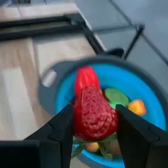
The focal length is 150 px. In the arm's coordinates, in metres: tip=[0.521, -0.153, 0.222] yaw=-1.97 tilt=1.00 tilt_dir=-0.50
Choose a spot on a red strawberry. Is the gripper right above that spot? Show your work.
Red strawberry: at (91, 116)
Spot straight below the gripper: (95, 110)
Error right in the image ≈ -0.007 m
Error up in the image ≈ -0.014 m
Image right, in the arm's axes = (cos(yaw), sin(yaw)) = (cos(-1.97), sin(-1.97)) = (-0.389, -0.921)
Image up, in the arm's axes = (-sin(yaw), cos(yaw)) = (0.921, -0.389)
Move = error right × image right + error up × image up = -0.007 × (-0.389, -0.921) + (-0.014) × (0.921, -0.389) = (-0.010, 0.012) m
Goal = tip + move = (0.521, -0.153) + (-0.010, 0.012) = (0.511, -0.141) m
Distance to move = √((-0.010)² + 0.012²) = 0.016 m
Lined up (within 0.02 m)? 0.016 < 0.02, so yes
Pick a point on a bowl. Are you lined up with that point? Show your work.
Bowl: at (155, 93)
Spot straight below the gripper: (95, 110)
Error right in the image ≈ 0.140 m
Error up in the image ≈ 0.099 m
Image right, in the arm's axes = (cos(yaw), sin(yaw)) = (cos(-1.97), sin(-1.97)) = (-0.389, -0.921)
Image up, in the arm's axes = (-sin(yaw), cos(yaw)) = (0.921, -0.389)
Move = error right × image right + error up × image up = 0.140 × (-0.389, -0.921) + 0.099 × (0.921, -0.389) = (0.037, -0.167) m
Goal = tip + move = (0.521, -0.153) + (0.037, -0.167) = (0.558, -0.320) m
Distance to move = √(0.037² + (-0.167)²) = 0.171 m
Lined up (within 0.02 m)? 0.171 ≥ 0.02, so no
